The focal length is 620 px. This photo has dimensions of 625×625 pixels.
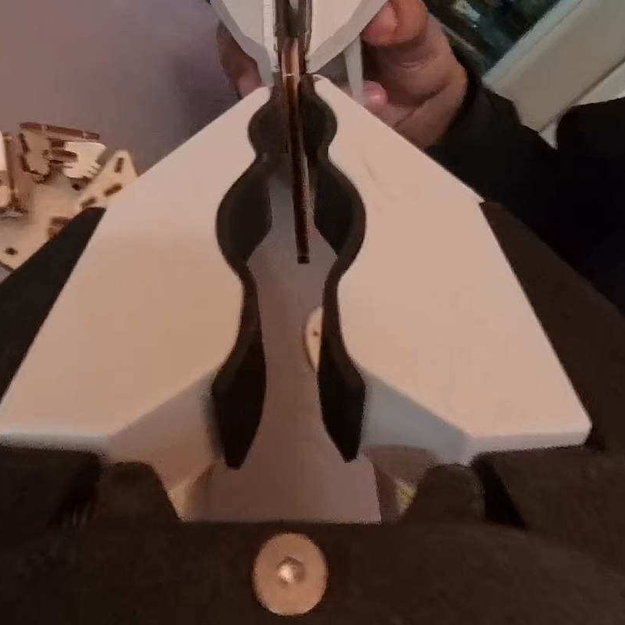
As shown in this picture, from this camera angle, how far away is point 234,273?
0.285ft

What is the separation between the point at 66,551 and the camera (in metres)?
0.058

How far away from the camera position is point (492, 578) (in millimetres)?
58

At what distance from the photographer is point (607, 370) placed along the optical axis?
0.076m

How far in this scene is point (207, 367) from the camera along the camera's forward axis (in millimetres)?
75

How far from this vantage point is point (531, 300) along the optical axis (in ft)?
0.271

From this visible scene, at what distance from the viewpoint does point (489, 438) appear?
0.230 feet
